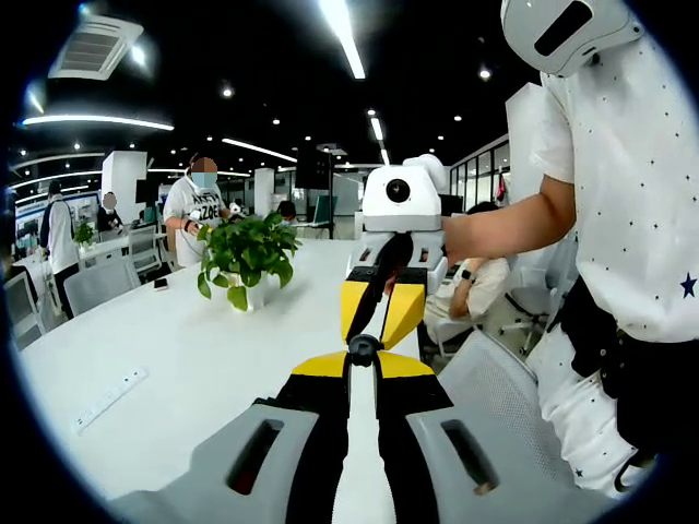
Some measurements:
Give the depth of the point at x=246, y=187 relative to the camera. 5.483 metres
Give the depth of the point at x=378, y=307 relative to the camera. 0.729 metres
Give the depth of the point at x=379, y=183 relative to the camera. 0.209 metres
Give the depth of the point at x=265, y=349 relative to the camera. 0.489 metres
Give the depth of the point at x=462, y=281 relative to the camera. 0.968 metres
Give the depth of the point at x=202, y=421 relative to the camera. 0.245 metres
